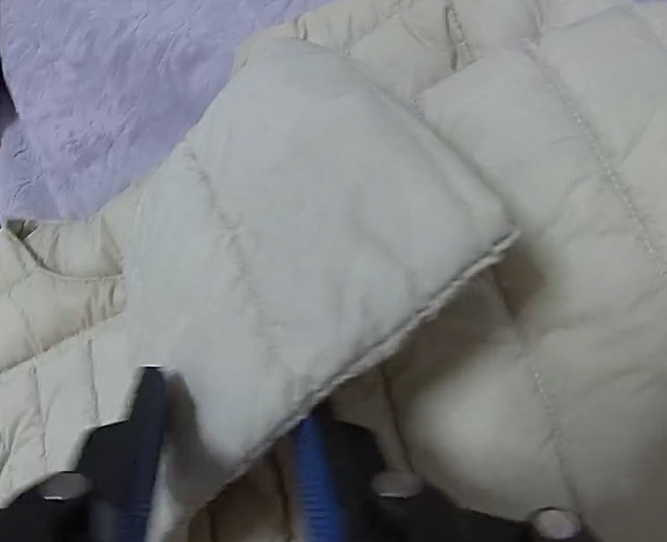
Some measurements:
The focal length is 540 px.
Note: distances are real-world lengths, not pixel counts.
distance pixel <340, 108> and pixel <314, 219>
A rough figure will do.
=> 3cm.
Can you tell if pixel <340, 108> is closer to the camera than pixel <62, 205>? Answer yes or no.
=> Yes.
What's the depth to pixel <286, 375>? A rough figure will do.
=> 10cm.
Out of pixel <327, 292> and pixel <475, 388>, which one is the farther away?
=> Pixel <475, 388>.
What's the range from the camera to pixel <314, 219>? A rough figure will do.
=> 11cm.
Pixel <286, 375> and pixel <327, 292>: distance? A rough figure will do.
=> 2cm.
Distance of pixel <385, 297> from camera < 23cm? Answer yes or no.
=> Yes.
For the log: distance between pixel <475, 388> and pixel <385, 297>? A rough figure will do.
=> 5cm.
